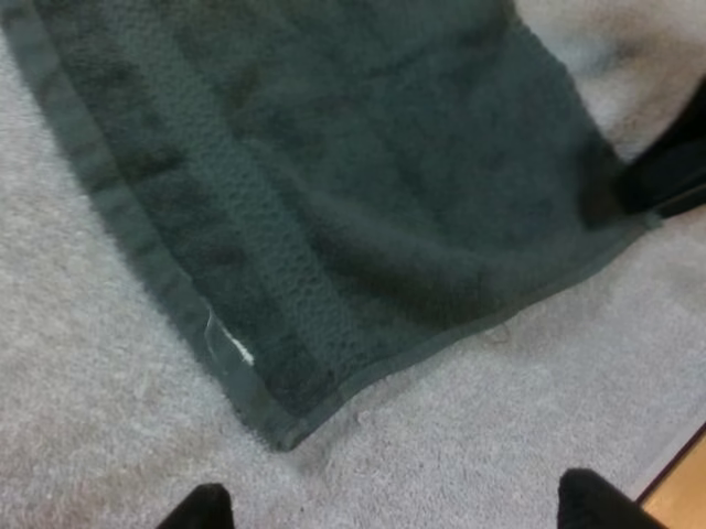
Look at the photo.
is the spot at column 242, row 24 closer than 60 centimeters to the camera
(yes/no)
Yes.
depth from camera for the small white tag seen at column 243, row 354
26.4 centimeters.
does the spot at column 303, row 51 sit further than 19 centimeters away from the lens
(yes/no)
Yes.
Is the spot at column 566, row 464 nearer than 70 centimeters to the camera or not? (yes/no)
Yes.
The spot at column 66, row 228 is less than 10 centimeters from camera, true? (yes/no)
No.
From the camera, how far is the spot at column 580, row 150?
36.4 centimeters.
